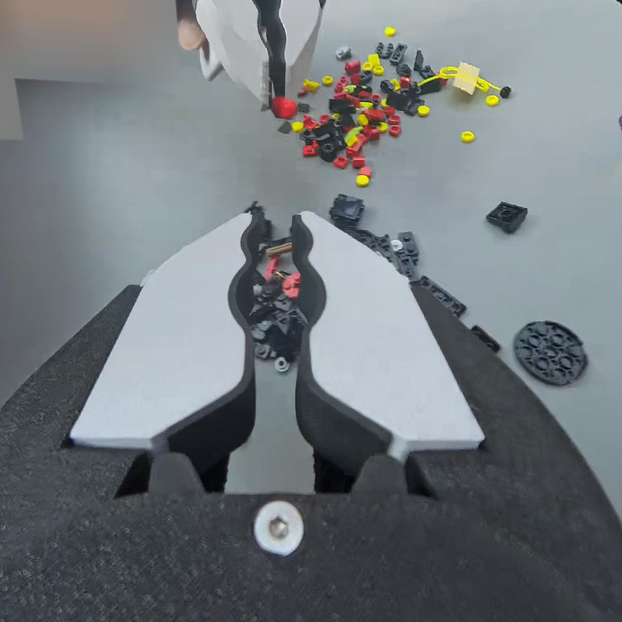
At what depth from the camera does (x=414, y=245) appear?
0.799ft

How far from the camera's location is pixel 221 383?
73 mm

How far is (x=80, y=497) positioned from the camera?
5.8 centimetres

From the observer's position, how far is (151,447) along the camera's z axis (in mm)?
64

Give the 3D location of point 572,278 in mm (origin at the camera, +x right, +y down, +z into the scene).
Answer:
(143, -23, 236)

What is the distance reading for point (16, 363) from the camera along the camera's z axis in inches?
9.19

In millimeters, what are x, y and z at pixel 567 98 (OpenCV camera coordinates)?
(181, -156, 283)

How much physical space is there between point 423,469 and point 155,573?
1.51 inches

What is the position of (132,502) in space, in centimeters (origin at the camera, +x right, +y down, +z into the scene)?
(-2.3, 2.3, 5.4)

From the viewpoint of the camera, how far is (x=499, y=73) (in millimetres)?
295

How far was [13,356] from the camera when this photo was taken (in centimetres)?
23.5

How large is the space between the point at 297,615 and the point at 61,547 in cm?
2.8

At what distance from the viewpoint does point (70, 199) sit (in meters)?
0.275

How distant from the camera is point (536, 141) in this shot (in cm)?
27.1
